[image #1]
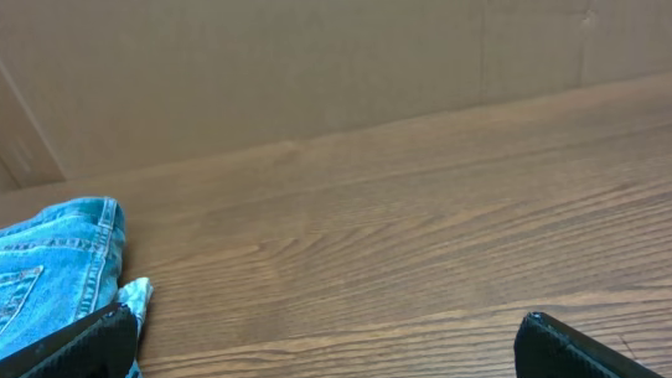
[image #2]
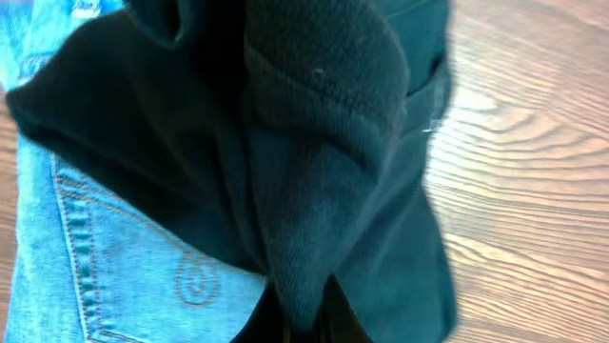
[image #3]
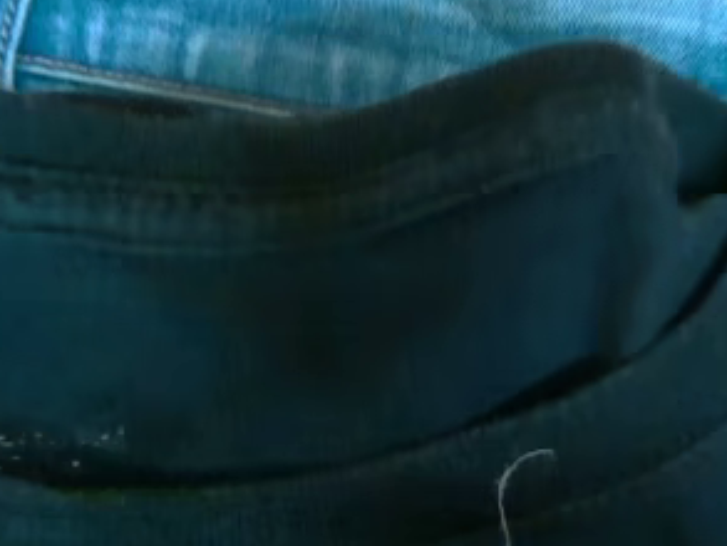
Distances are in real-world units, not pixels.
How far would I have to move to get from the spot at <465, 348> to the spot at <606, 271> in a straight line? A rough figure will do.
2 cm
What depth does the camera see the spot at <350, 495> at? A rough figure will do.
11 cm
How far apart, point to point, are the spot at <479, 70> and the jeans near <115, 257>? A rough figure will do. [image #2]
30 cm
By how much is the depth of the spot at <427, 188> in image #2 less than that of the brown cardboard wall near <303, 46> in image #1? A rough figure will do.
29 cm
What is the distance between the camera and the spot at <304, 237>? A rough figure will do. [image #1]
40 cm
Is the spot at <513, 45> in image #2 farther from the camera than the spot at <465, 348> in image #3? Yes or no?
Yes
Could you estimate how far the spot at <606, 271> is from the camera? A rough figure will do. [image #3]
11 cm
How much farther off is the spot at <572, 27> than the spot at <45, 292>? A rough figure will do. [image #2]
11 cm
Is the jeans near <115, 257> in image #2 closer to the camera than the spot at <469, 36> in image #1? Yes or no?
Yes
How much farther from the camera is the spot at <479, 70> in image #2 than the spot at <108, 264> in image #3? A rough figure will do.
14 cm
